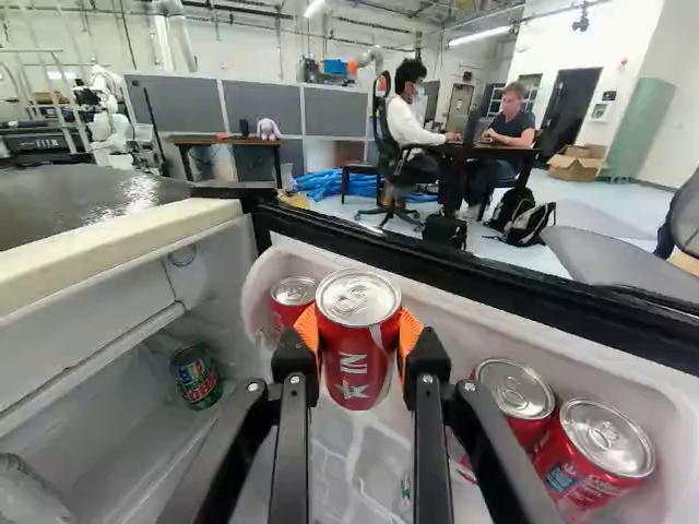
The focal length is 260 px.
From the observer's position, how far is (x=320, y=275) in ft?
0.942

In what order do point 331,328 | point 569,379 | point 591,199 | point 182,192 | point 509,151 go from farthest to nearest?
point 591,199 → point 509,151 → point 182,192 → point 569,379 → point 331,328

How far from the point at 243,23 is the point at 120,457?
836.5cm

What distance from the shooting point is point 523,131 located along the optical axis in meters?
2.399

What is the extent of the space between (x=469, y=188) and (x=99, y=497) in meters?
2.996

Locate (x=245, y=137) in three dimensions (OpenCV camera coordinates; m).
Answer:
(-1.237, -1.455, 2.806)

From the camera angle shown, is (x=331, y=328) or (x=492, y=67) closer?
(x=331, y=328)

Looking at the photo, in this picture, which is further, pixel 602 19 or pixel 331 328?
pixel 602 19

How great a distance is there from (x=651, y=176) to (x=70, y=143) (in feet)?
34.136

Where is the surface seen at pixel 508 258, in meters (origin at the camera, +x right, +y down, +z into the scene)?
(1.222, -0.112, 2.144)

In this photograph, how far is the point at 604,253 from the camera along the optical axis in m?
0.938

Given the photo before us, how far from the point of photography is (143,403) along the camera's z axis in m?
0.461

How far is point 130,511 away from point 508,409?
520 mm

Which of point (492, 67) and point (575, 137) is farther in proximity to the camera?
point (492, 67)

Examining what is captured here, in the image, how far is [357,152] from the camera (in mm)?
3734

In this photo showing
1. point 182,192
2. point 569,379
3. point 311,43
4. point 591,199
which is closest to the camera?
point 569,379

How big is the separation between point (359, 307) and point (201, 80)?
3557mm

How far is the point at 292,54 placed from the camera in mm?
6277

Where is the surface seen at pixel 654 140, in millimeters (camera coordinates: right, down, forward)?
(5941, -2651, 5023)

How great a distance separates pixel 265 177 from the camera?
319.5 cm

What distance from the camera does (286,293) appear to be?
0.280 meters

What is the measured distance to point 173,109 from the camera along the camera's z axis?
2.628 metres

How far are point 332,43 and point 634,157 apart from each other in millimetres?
7194
